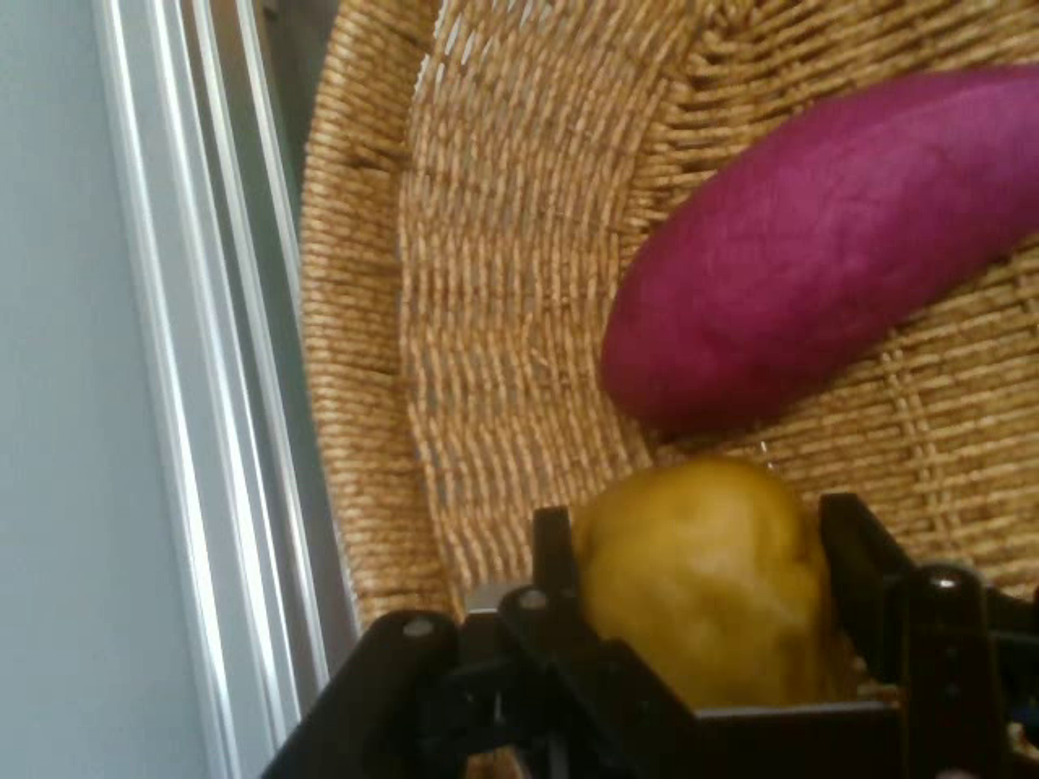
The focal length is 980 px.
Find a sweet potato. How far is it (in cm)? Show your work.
Pixel: (828, 244)
Edges: (759, 140), (892, 326)
Apparent size = √((892 - 759)² + (326 - 140)²) = 229 px
True size ≈ 4.5 cm
Distance from the camera = focal length · true size / apparent size = 980 · 4.5 / 229 = 19.3 cm
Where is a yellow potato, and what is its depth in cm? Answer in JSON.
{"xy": [707, 593], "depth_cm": 16.0}
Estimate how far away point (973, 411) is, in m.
0.206
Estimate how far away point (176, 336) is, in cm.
45.7
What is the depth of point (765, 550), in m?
0.163
